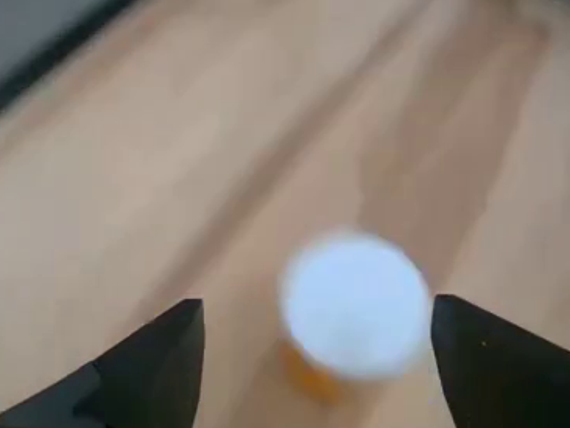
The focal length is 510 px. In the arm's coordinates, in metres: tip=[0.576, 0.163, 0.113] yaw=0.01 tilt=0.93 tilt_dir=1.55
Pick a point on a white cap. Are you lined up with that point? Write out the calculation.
White cap: at (355, 293)
Where the gripper would land, going straight down: (271, 424)
Offset right in the picture: about 0.021 m
Offset up in the picture: about 0.024 m
Picture right, in the arm's axes = (cos(yaw), sin(yaw)) = (cos(0.01), sin(0.01)) = (1.000, 0.010)
Picture up, in the arm's axes = (-sin(yaw), cos(yaw)) = (-0.010, 1.000)
Move = offset right * picture right + offset up * picture up = 0.021 * (1.000, 0.010) + 0.024 * (-0.010, 1.000) = (0.021, 0.024) m
Target = tip + move = (0.576, 0.163) + (0.021, 0.024) = (0.597, 0.187) m
Distance to move = sqrt(0.021^2 + 0.024^2) = 0.032 m
Lined up (within 0.02 m)? 0.032 >= 0.02, so no
